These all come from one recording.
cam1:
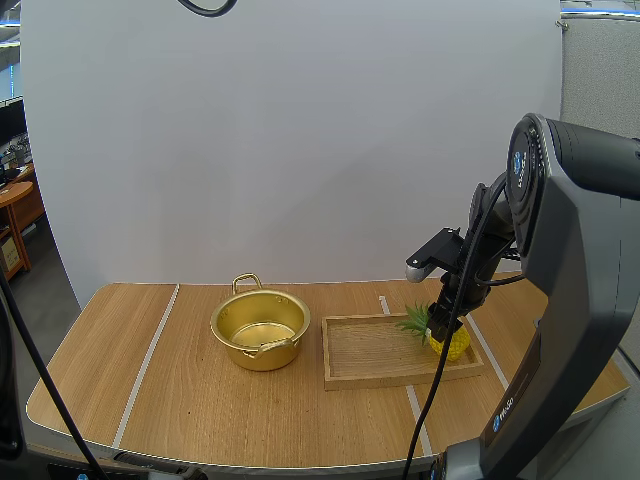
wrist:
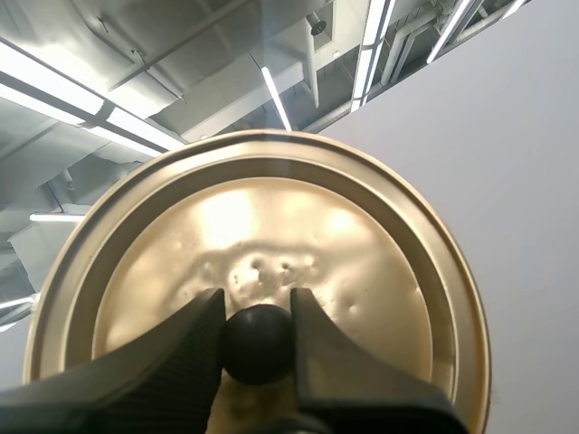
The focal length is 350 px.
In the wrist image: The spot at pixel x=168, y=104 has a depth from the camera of two hundred eighty-five centimetres.
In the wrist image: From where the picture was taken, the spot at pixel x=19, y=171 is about two hundred sixty-two centimetres away.
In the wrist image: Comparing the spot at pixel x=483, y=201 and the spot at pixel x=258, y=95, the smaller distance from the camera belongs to the spot at pixel x=483, y=201.
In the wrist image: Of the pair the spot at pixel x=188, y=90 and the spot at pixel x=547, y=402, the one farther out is the spot at pixel x=188, y=90.
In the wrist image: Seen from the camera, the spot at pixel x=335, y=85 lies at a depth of four hundred eight centimetres.
